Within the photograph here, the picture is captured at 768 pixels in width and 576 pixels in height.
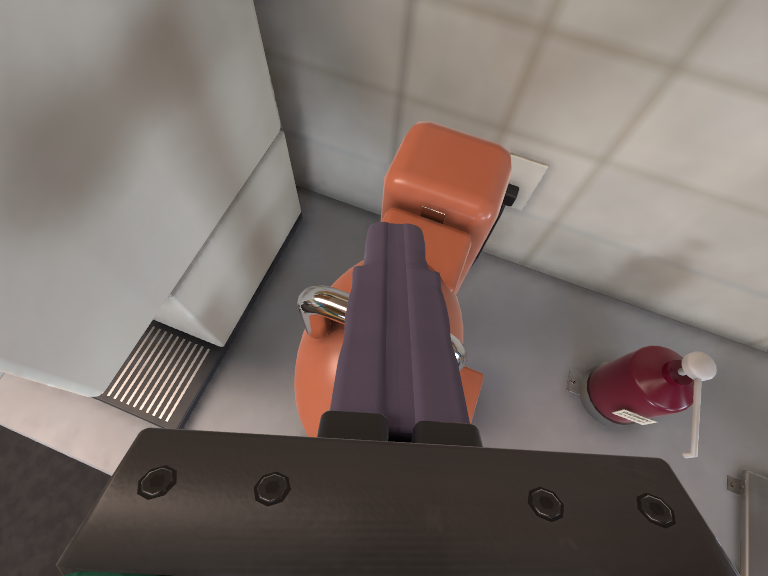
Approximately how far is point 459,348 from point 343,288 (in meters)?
0.085

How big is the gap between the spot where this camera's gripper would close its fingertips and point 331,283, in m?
0.640

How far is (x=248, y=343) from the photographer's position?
74.1 cm

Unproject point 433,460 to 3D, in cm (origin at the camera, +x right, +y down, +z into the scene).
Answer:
(0.7, 2.5, 6.0)

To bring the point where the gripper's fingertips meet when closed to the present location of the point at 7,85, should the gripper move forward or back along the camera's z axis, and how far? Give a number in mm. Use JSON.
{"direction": "forward", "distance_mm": 95}

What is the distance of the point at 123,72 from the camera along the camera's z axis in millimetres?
337

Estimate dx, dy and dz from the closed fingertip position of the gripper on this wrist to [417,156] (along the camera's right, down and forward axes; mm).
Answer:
(18, -67, 102)

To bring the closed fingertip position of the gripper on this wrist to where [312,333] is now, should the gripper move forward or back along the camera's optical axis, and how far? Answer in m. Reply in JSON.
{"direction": "forward", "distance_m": 0.050}

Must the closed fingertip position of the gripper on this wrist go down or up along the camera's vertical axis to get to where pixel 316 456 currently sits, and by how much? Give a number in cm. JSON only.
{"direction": "down", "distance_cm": 4.3}

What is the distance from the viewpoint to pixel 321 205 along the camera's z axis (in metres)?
0.872

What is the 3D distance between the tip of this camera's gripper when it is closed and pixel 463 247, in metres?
0.104

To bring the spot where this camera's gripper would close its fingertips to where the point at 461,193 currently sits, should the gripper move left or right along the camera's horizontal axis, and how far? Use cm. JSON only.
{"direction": "right", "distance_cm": 4.5}

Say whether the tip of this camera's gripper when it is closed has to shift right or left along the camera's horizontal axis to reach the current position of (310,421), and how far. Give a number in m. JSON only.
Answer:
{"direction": "left", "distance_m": 0.043}

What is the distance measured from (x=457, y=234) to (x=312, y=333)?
0.370 ft

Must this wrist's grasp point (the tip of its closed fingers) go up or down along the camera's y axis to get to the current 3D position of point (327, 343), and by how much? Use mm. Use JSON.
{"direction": "down", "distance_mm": 48}

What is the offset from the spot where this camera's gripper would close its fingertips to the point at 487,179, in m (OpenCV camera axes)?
(0.062, -0.051, 0.097)

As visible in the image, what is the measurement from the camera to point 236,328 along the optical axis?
0.734 metres

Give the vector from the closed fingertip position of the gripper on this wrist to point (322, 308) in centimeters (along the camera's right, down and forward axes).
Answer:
(-3.1, 2.8, 1.3)

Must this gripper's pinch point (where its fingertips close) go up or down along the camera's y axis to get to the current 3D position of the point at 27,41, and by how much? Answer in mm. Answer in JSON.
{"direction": "up", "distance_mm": 139}
